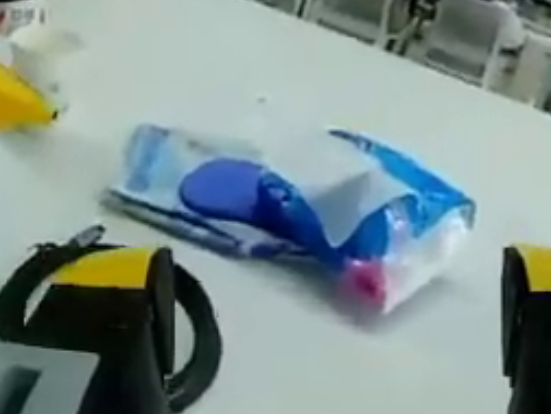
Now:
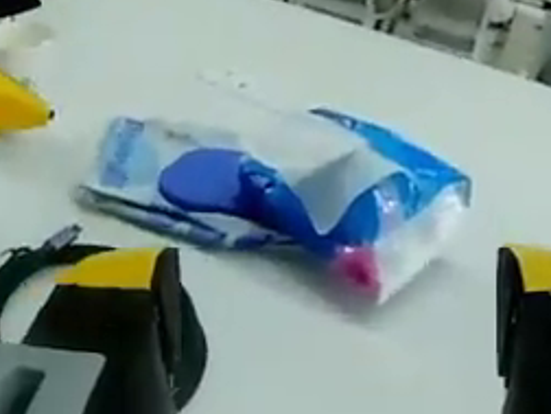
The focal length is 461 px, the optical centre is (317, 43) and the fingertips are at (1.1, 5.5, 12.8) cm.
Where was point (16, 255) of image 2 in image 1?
[42, 250]
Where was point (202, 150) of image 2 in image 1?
[222, 160]
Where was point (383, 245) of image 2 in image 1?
[392, 260]
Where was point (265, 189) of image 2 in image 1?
[282, 202]
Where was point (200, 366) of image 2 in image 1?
[211, 369]
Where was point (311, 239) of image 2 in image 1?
[323, 251]
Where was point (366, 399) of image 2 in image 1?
[371, 403]
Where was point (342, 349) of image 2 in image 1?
[351, 357]
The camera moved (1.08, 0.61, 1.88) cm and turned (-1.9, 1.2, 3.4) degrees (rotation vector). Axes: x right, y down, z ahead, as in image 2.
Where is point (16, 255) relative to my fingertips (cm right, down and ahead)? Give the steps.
In image 1: (42, 250)
Lens distortion: too large to triangulate
Depth by eye: about 20.3 cm
Right of the camera: about -17.4 cm
Down from the camera: about 12.2 cm
From the fingertips = (right, down, depth) - fingertips = (-17.4, 12.2, 20.3) - (1.1, 5.5, 12.8) = (-18.5, 6.7, 7.5) cm
Is that point where the fingertips would close? no
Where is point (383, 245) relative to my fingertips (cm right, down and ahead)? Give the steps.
In image 1: (392, 260)
Lens distortion: too large to triangulate
Depth by eye: about 25.1 cm
Right of the camera: about 3.9 cm
Down from the camera: about 11.9 cm
From the fingertips = (right, down, depth) - fingertips = (3.9, 11.9, 25.1) - (1.1, 5.5, 12.8) = (2.8, 6.4, 12.3) cm
Is that point where the fingertips would close? no
